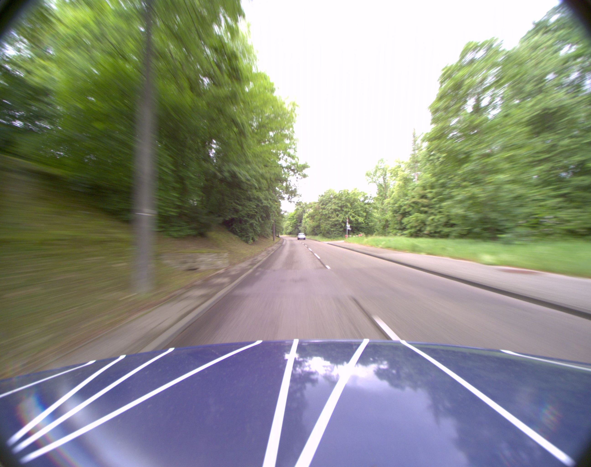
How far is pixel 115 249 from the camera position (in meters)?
6.07

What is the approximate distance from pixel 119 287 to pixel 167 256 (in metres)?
2.73

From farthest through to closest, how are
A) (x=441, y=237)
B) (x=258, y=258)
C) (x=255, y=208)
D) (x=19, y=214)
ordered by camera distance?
1. (x=441, y=237)
2. (x=255, y=208)
3. (x=258, y=258)
4. (x=19, y=214)

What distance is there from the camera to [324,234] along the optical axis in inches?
1869

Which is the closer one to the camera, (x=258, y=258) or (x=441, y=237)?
(x=258, y=258)

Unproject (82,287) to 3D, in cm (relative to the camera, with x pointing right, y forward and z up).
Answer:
(-431, 418, -104)

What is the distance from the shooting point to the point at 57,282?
3.99m

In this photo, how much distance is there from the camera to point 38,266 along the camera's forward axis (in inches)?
160

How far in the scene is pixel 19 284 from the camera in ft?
11.6

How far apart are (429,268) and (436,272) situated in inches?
28.5

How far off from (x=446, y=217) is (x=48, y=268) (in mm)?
26067

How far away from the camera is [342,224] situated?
125 feet

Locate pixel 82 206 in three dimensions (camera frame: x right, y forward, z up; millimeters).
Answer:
(-7436, 7222, 1011)

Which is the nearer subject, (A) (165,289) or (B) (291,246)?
(A) (165,289)

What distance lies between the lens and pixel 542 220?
14045 millimetres

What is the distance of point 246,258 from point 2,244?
9536mm

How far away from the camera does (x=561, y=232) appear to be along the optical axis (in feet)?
42.8

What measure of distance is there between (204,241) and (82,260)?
6.98 meters

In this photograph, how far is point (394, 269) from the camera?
9365 mm

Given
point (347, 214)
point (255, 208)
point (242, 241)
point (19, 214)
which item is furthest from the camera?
point (347, 214)

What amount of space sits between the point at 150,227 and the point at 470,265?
14191 mm

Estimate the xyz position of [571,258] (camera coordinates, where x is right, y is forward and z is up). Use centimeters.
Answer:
(1015, 765, -85)

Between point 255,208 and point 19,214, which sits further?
point 255,208
